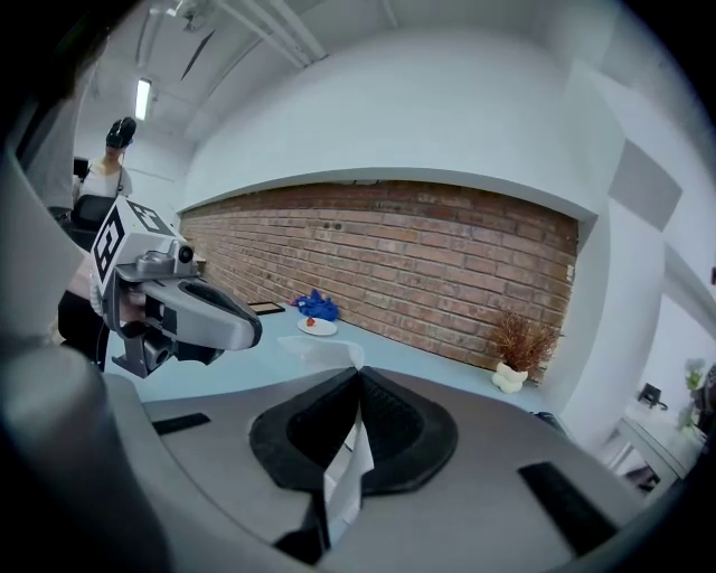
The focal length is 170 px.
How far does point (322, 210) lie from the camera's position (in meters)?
0.854

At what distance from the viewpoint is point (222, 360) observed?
328 mm

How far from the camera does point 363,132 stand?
606 mm

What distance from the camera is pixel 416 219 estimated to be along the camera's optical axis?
25.95 inches

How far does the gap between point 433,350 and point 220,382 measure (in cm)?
69.3

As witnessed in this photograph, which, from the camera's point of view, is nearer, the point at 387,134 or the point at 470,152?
the point at 470,152

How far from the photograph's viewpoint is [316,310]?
2.454ft

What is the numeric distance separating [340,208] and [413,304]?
1.906 feet

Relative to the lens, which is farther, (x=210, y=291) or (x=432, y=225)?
(x=432, y=225)

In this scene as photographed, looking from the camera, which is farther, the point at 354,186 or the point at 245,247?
the point at 245,247

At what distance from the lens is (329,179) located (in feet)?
2.496

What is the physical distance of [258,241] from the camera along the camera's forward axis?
1089 mm

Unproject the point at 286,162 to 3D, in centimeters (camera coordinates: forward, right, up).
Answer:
(80.0, -42.0, 69.9)

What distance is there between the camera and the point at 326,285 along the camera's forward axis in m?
0.840

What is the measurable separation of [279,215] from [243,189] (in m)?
0.464

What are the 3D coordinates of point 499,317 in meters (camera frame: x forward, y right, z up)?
(0.528, 0.523, -0.122)

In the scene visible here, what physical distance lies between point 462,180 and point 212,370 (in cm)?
94.1

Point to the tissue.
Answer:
[345, 476]
